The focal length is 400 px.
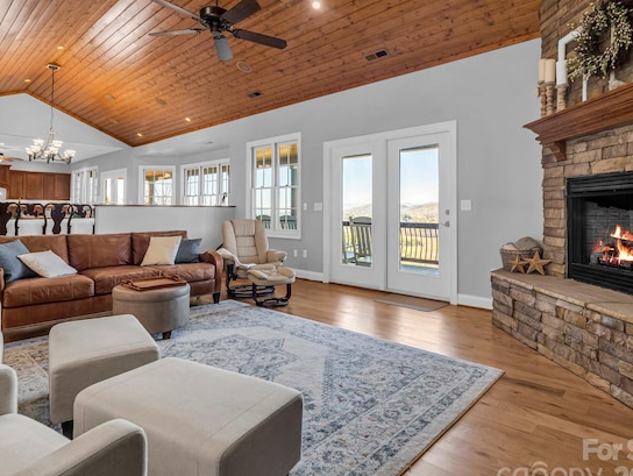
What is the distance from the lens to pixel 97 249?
15.0 feet

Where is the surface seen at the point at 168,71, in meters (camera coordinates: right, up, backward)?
(-2.41, 2.72, -6.55)

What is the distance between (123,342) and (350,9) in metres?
3.95

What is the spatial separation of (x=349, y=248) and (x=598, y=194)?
3426mm

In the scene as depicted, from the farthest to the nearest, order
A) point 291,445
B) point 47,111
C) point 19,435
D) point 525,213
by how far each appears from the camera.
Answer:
point 47,111, point 525,213, point 291,445, point 19,435

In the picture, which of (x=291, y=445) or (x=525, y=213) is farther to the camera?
(x=525, y=213)

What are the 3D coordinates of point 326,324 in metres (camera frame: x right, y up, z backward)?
(0.10, -0.85, -4.00)

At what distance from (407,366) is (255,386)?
1533mm

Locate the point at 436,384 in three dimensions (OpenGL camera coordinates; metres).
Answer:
(0.78, -0.94, -2.57)

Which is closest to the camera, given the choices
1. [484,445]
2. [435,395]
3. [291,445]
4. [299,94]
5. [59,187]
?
[291,445]

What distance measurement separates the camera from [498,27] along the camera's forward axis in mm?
4034

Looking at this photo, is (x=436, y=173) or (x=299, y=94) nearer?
(x=436, y=173)

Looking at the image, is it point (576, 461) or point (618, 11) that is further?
point (618, 11)

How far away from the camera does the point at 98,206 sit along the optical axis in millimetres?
6405

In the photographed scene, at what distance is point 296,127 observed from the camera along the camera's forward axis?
21.8 ft

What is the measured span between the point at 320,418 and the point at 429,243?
10.8 feet

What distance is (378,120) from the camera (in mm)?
5493

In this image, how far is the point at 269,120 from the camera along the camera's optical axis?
7114 millimetres

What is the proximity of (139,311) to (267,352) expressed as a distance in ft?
3.83

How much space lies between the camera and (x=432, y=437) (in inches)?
78.7

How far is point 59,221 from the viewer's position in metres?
5.98

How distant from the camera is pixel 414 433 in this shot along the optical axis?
2.03 metres

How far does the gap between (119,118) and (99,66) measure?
2.22 meters
